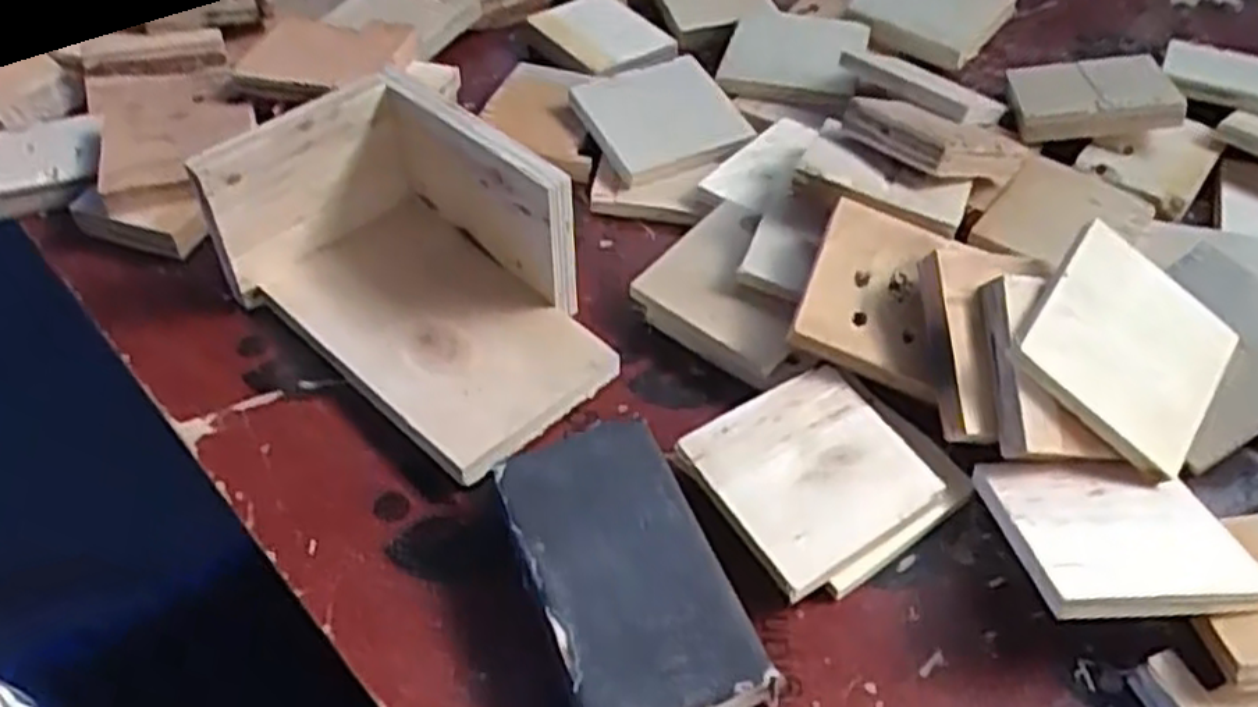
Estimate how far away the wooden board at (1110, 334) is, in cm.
46.6
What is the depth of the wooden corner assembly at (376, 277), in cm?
49.8
